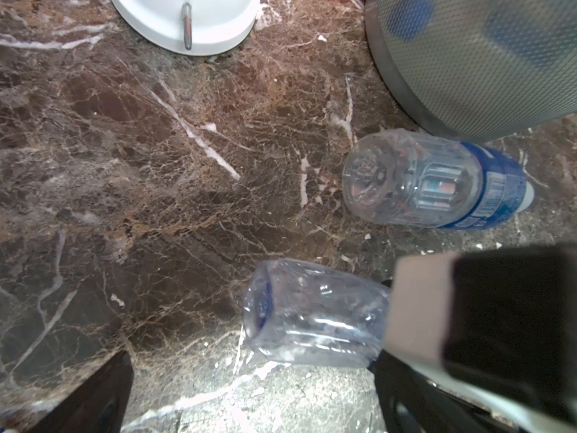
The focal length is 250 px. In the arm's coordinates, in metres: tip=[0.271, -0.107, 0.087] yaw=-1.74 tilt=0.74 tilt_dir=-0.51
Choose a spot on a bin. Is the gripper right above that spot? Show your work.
Bin: at (484, 58)
Spot straight below the gripper: (213, 328)
Gap right in the picture ≈ 0.180 m
Gap up in the picture ≈ 0.175 m
Picture right, in the arm's axes = (cos(yaw), sin(yaw)) = (cos(-1.74), sin(-1.74)) = (-0.168, -0.986)
Picture up, in the arm's axes = (-sin(yaw), cos(yaw)) = (0.986, -0.168)
Move = gap right × picture right + gap up × picture up = 0.180 × (-0.168, -0.986) + 0.175 × (0.986, -0.168) = (0.142, -0.207) m
New position = tip + move = (0.271, -0.107) + (0.142, -0.207) = (0.413, -0.314) m
Distance to move = √(0.142² + (-0.207)²) = 0.251 m
Lined up (within 0.02 m)? 0.251 ≥ 0.02, so no
